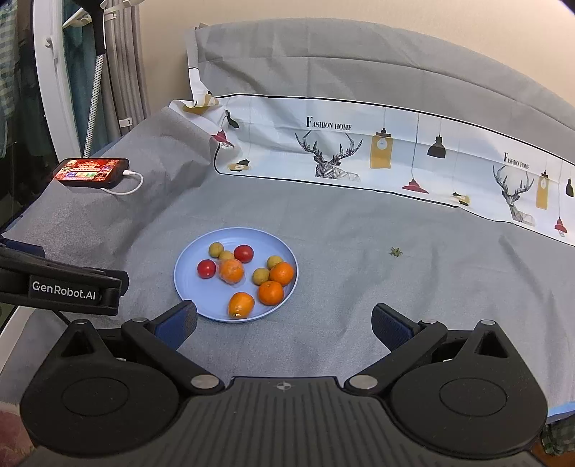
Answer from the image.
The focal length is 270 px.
What's farther from the viewpoint: point column 505, row 274 or point column 253, row 22?
a: point column 253, row 22
b: point column 505, row 274
a
How far does the camera sit from point column 129, row 127?
a: 40 cm
b: 10 cm
c: 78 cm
d: 20 cm
c
How far from the camera would you say point column 482, row 272 is?
a: 29 cm
b: 19 cm
c: 44 cm
d: 12 cm
c
Is point column 116, row 335 nearer the camera than point column 228, row 368 is?
a: No
b: Yes
b
Please report the distance between the lens and point column 436, row 66.
a: 27 cm
b: 53 cm
b
I want to know how far point column 505, row 274 is from point column 482, row 272.
a: 13 cm
b: 7 cm
b
How far is point column 253, row 22 to point column 116, row 335?
a: 56 cm
b: 85 cm
b
